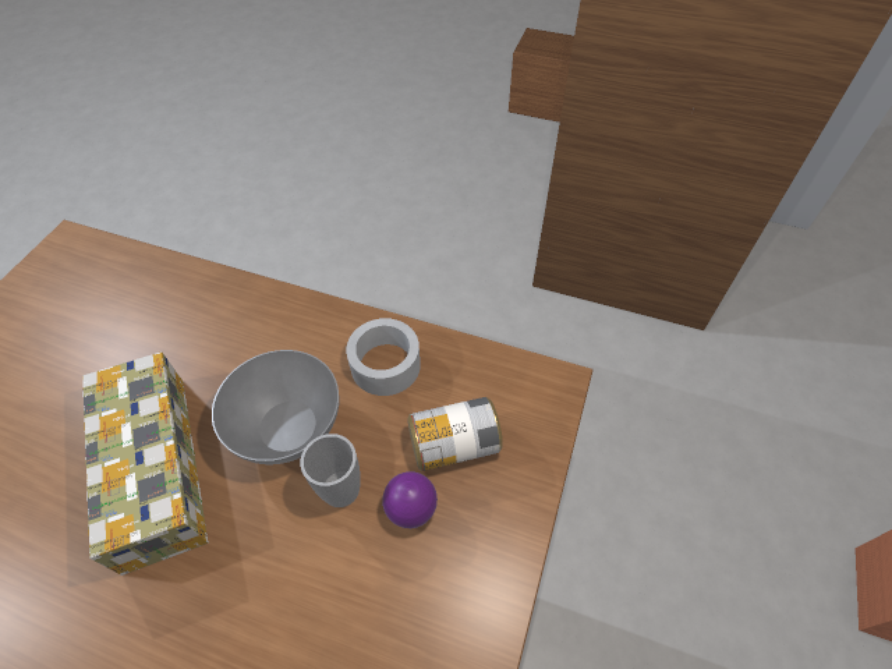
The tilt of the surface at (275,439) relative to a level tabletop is 1°.
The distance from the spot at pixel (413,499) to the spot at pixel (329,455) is 12.5 cm.
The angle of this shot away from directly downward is 36°.
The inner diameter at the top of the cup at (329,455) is 5.7 cm.
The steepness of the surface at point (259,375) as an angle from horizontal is 62°.
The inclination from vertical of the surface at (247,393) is 35°.
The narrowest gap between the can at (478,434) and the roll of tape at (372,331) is 6.2 cm.
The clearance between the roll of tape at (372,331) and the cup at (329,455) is 11.3 cm.
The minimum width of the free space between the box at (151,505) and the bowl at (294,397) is 4.6 cm.
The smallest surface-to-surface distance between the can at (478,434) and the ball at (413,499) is 0.8 cm.
